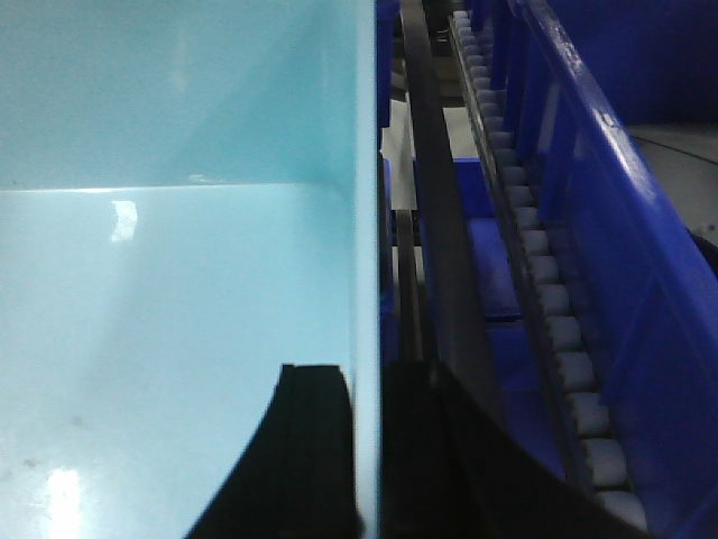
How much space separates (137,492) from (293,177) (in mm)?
131

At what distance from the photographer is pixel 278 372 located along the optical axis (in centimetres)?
21.2

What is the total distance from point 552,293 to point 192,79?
0.367 meters

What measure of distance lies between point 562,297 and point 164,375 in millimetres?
357

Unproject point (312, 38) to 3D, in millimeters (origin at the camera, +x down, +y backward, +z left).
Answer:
(-80, -210, 18)

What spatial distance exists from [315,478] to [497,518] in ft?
0.086

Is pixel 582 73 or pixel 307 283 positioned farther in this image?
pixel 582 73

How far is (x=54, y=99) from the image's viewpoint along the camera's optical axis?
0.203 meters

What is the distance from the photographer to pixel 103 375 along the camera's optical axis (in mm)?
216

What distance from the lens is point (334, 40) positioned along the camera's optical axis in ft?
0.676

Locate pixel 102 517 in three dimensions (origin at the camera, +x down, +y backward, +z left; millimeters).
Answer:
(92, -194, 89)

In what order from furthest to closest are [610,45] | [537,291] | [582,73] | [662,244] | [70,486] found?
[610,45] → [537,291] → [582,73] → [662,244] → [70,486]

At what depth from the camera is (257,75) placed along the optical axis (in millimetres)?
207

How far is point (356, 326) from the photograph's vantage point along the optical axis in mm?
115

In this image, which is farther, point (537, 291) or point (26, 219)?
point (537, 291)

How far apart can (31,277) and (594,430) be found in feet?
1.165

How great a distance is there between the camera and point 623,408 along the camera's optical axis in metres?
0.366

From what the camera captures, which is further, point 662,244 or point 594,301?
point 594,301

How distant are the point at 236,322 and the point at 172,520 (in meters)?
0.071

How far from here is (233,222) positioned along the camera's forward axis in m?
0.218

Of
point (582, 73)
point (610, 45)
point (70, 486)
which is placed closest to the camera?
point (70, 486)

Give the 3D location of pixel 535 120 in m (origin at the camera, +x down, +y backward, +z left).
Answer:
(-0.123, -0.527, -0.166)

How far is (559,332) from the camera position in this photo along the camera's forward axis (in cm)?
45.0
